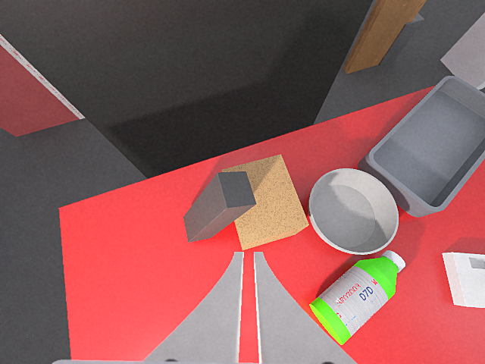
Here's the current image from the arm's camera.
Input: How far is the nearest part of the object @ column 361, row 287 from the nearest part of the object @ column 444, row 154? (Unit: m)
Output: approximately 0.093 metres
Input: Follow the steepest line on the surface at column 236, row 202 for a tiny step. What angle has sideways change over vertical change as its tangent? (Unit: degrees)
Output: approximately 62°
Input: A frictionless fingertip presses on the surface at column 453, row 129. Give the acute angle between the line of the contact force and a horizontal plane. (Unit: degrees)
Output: approximately 90°
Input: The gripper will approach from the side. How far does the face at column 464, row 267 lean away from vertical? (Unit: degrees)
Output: approximately 90°
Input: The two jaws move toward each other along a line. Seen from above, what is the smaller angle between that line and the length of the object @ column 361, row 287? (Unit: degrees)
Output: approximately 36°
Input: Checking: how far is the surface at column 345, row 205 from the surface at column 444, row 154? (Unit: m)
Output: approximately 0.223 metres
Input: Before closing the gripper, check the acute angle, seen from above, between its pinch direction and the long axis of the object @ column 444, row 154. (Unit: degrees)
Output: approximately 43°
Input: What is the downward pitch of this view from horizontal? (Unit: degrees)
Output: approximately 69°
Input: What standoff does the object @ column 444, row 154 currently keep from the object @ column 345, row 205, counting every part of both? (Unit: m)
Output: approximately 0.018 metres
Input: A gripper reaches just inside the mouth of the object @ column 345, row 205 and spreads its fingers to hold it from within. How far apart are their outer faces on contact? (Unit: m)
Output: approximately 0.131 metres
